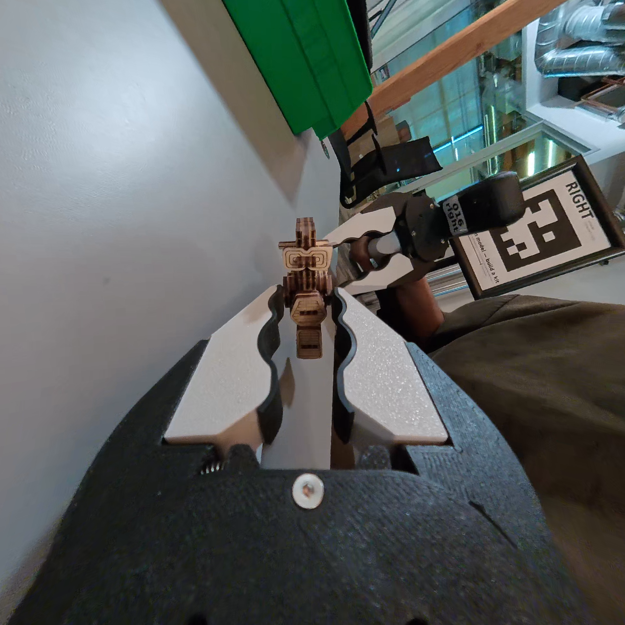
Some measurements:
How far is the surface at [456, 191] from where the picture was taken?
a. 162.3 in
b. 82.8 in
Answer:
a.
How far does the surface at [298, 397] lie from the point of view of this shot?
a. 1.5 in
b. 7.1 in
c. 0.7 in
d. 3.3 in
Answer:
b.
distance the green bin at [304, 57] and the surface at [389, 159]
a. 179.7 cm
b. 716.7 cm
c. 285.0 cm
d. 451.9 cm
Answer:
a.
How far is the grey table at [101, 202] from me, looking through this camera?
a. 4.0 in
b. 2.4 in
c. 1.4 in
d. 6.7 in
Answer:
a.
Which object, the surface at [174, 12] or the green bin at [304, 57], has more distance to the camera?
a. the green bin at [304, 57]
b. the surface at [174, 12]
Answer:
a.
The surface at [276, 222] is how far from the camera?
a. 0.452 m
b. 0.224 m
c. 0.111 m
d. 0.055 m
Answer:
b.
